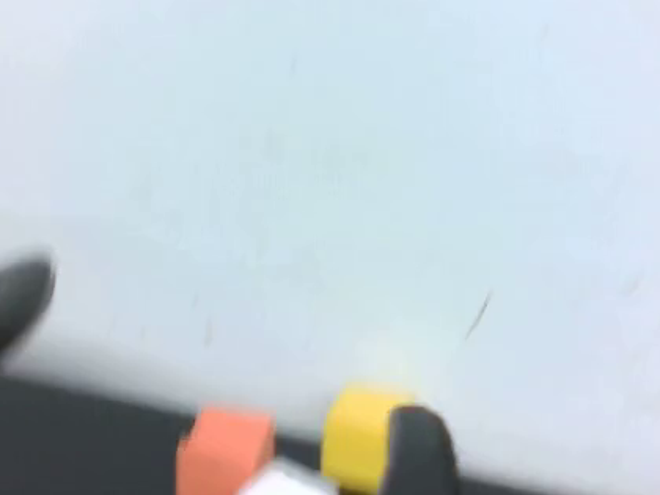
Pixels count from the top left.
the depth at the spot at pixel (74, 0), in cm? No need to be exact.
about 48 cm
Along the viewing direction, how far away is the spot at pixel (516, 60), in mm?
about 431 mm
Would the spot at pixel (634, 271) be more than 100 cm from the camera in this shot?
no
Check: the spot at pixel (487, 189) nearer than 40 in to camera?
yes
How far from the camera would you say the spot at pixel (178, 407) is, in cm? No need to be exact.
about 53 cm
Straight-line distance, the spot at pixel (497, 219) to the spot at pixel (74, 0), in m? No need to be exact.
about 0.24 m
